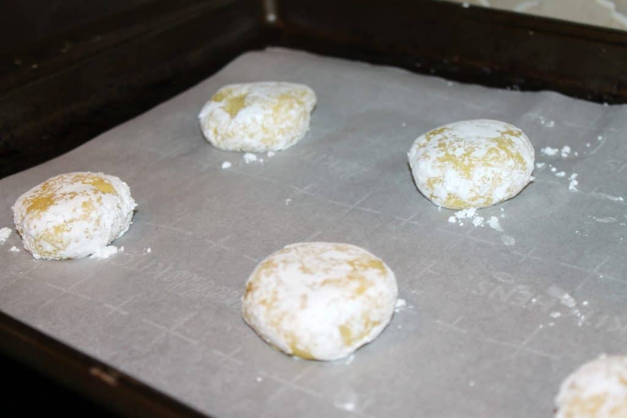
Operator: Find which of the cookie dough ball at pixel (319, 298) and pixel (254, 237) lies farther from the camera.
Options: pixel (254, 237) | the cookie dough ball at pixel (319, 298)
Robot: pixel (254, 237)
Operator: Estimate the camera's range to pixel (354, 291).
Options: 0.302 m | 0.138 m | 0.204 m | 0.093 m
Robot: 0.302 m
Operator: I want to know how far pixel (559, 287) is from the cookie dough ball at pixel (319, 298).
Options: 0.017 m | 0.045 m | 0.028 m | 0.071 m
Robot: 0.071 m
